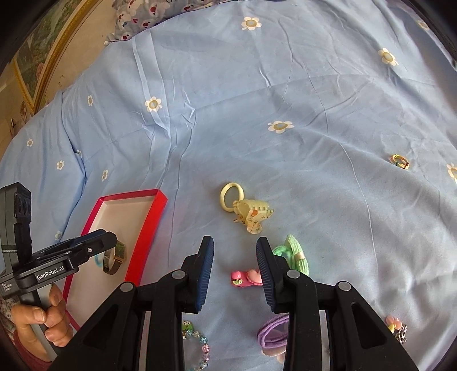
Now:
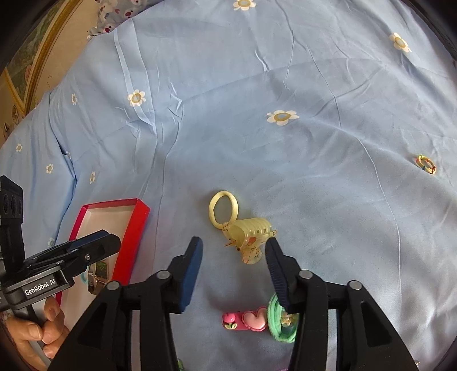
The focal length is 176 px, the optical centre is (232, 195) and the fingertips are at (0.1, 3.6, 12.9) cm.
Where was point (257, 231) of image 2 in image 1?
[259, 207]
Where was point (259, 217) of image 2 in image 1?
[260, 200]
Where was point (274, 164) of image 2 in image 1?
[273, 162]
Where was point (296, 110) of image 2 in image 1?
[292, 121]
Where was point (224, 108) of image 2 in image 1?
[232, 118]
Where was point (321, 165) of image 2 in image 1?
[309, 163]
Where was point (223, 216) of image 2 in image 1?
[231, 202]
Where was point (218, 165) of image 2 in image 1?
[227, 163]
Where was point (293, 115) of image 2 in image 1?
[289, 125]
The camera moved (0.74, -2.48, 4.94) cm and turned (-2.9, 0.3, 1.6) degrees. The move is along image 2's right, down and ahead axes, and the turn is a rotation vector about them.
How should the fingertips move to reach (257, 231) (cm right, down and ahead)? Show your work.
Same point in image 1: (259, 207)
Lens distortion: small
With the camera's turn undone = (259, 207) rotated by (2.9, -0.3, -1.6) degrees = (258, 197)
Parallax in y = 197 - 231 = -34 px
Pixels from centre = 197 - 195 = 2 px
Depth = (focal length * move down - pixels from centre * move ahead) / parallax = (176 * (-2.48) - 2 * 4.94) / (-34) = (-436.48 - 9.88) / (-34) = -446.36 / (-34) = 13.1 cm
Right of the camera = (x - centre x) * depth / focal length = (257 - 232) * 13.1 / 176 = 1.9 cm
Down from the camera = (y - centre y) * depth / focal length = (231 - 195) * 13.1 / 176 = 2.7 cm
From the fingertips = (right, down, depth) - fingertips = (1.9, 2.7, 13.1) - (0.1, 3.6, 12.9) = (1.8, -0.9, 0.2) cm
Between the fingers? yes
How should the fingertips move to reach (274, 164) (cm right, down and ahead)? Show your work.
Same point in image 1: (273, 162)
Lens distortion: too large to triangulate
Depth ~ 18.1 cm
Right of the camera ~ 4.5 cm
Down from the camera ~ -3.3 cm
From the fingertips = (right, down, depth) - fingertips = (4.5, -3.3, 18.1) - (0.1, 3.6, 12.9) = (4.4, -6.9, 5.2) cm
Between the fingers? no
